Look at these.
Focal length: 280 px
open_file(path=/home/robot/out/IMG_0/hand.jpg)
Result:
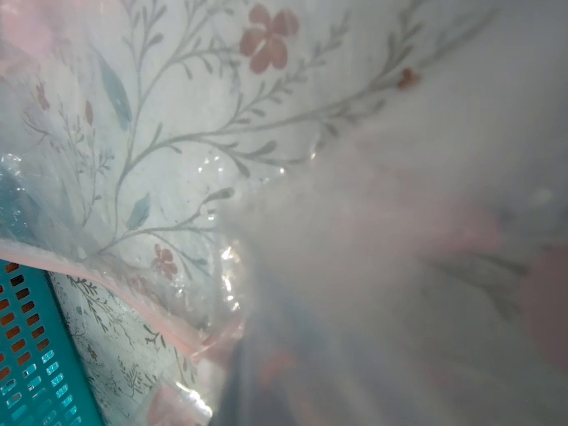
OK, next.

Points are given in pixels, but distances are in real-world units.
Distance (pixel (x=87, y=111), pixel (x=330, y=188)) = 0.119 m.
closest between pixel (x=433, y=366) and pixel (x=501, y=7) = Pixel (x=501, y=7).
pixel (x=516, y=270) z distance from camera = 0.059 m.
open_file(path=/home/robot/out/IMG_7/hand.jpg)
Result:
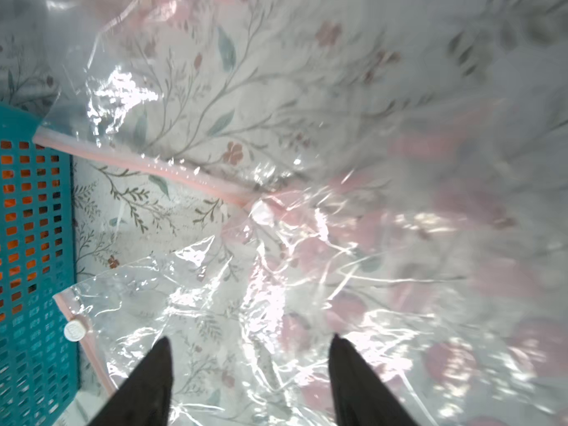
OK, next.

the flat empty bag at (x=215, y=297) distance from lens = 0.219 m.
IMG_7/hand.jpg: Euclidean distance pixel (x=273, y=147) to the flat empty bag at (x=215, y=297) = 0.119 m.
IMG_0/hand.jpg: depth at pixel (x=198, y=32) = 0.078 m.
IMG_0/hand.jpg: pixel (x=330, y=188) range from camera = 0.073 m.
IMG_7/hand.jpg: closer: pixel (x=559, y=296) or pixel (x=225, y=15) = Pixel (x=559, y=296).
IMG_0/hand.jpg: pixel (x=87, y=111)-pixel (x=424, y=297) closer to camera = Pixel (x=424, y=297).
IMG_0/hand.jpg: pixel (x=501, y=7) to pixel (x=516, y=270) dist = 0.044 m.
